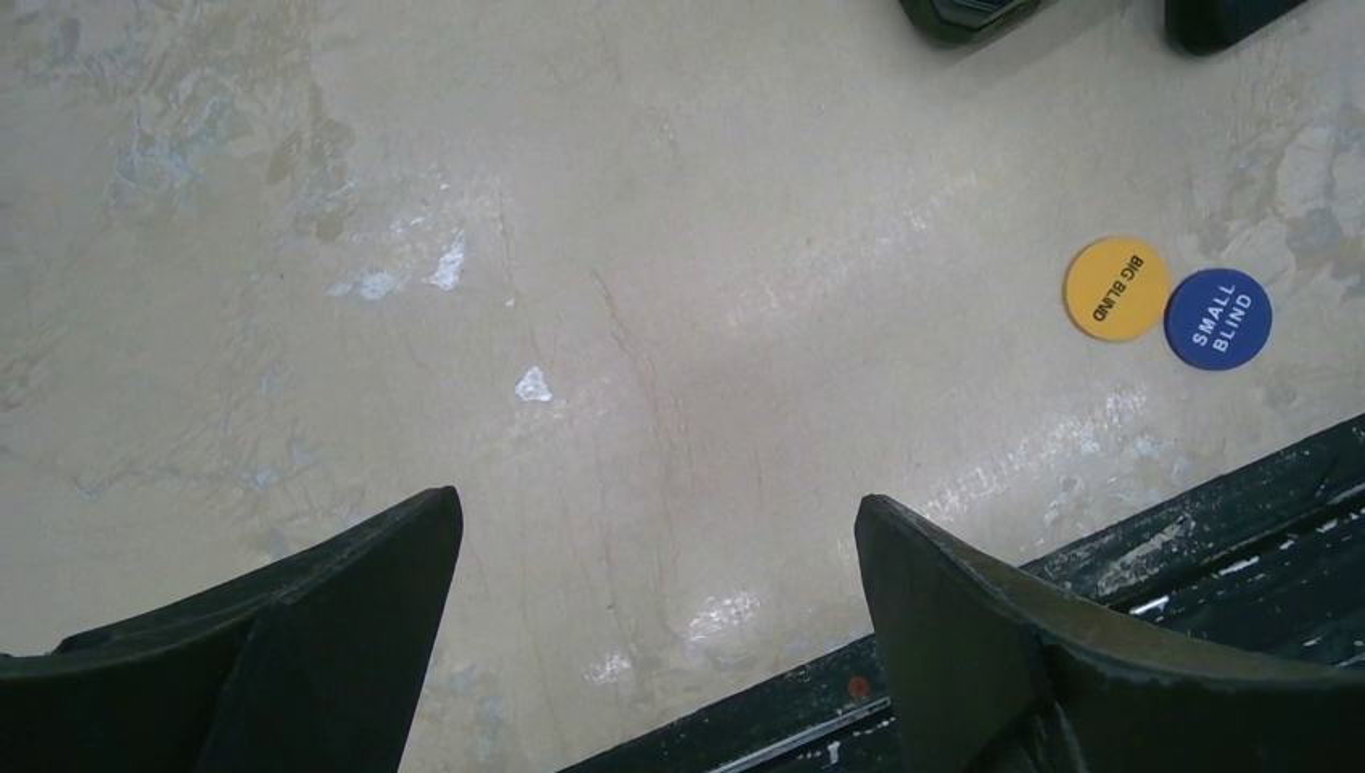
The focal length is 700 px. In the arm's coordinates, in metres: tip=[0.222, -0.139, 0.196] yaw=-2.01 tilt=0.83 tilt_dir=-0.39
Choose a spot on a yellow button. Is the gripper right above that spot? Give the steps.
Yellow button: at (1116, 274)
Spot straight below the gripper: (693, 435)
Offset right in the image ≈ 0.198 m
Offset up in the image ≈ 0.077 m
Image right, in the arm's axes = (cos(yaw), sin(yaw)) = (cos(-2.01), sin(-2.01)) = (-0.425, -0.905)
Image up, in the arm's axes = (-sin(yaw), cos(yaw)) = (0.905, -0.425)
Move = offset right * image right + offset up * image up = 0.198 * (-0.425, -0.905) + 0.077 * (0.905, -0.425) = (-0.014, -0.212) m
Goal = tip + move = (0.222, -0.139) + (-0.014, -0.212) = (0.208, -0.351) m
Distance to move = sqrt((-0.014)^2 + (-0.212)^2) = 0.212 m
Lined up (within 0.02 m)? 0.212 >= 0.02, so no
